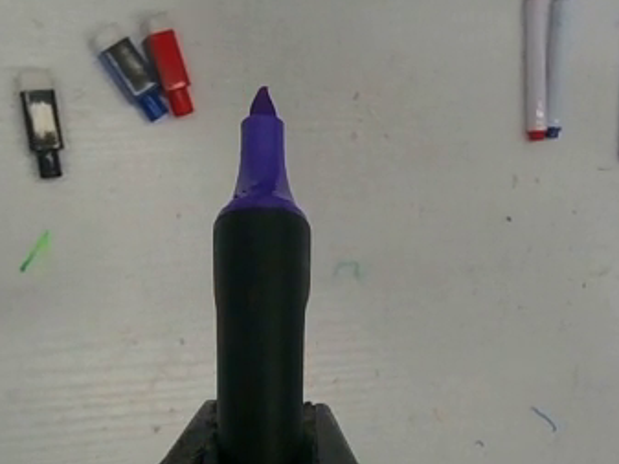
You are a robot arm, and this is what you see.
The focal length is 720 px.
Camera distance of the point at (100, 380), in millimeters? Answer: The point at (100, 380) sits about 300 millimeters away.
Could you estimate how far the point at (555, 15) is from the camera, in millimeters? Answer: It's about 387 millimeters away.
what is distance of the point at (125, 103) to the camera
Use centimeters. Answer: Looks like 30.2 centimeters.
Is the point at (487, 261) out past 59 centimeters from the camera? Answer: No
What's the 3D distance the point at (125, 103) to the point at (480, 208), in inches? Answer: Roughly 7.3 inches in a straight line.
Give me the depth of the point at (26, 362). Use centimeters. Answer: It's roughly 28.8 centimeters from the lens.
